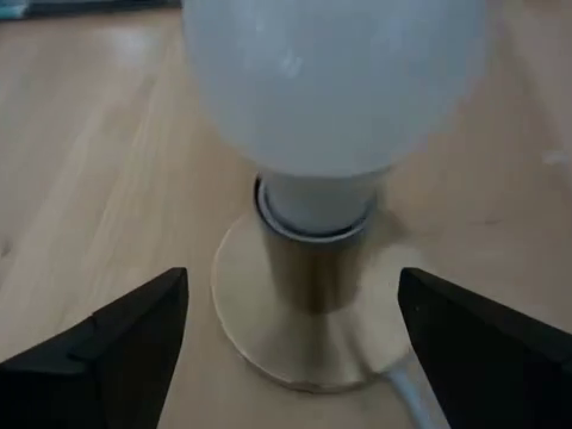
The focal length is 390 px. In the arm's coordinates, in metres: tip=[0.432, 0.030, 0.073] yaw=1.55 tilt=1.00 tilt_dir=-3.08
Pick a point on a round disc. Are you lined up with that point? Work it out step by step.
Round disc: pixel (323, 352)
Going straight down, the gripper lands at: (304, 361)
Error right in the image ≈ 0.009 m
Error up in the image ≈ 0.003 m
Image right, in the arm's axes = (cos(yaw), sin(yaw)) = (cos(1.55), sin(1.55)) = (0.021, 1.000)
Image up, in the arm's axes = (-sin(yaw), cos(yaw)) = (-1.000, 0.021)
Move = error right · image right + error up · image up = 0.009 · (0.021, 1.000) + 0.003 · (-1.000, 0.021) = (-0.003, 0.009) m
Goal = tip + move = (0.432, 0.030) + (-0.003, 0.009) = (0.429, 0.039) m
Length of the move = √((-0.003)² + 0.009²) = 0.009 m
Lined up (within 0.02 m)? 0.009 < 0.02, so yes
